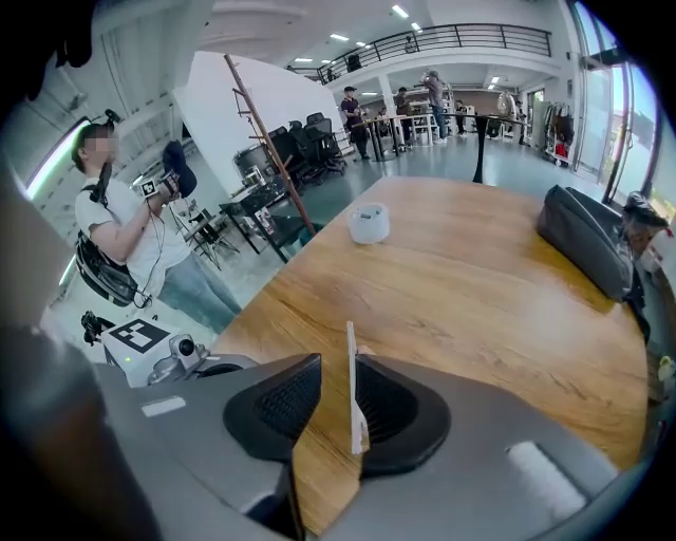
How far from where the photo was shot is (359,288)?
0.318 m

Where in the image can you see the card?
[352,393]

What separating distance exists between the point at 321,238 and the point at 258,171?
1.507 meters

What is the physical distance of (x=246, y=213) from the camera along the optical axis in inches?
42.95

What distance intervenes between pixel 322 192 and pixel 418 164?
1624 mm

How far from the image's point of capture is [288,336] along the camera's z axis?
0.295 m

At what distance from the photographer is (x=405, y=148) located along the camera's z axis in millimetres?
2738

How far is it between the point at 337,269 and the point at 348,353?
0.191 meters

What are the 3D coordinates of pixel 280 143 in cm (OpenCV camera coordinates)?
(-94.3, -214.7, 210.1)

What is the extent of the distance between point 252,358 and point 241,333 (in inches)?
3.28

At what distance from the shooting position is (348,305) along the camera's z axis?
30.1cm

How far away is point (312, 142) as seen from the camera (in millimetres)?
2263

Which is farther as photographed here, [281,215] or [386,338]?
[281,215]

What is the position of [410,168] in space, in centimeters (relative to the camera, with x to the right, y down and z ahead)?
(109.7, -160.4, 204.5)

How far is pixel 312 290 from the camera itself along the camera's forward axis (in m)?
0.356

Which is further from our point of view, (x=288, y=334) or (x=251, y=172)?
(x=251, y=172)

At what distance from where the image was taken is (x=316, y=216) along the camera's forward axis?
1700mm

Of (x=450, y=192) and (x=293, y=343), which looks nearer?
(x=293, y=343)
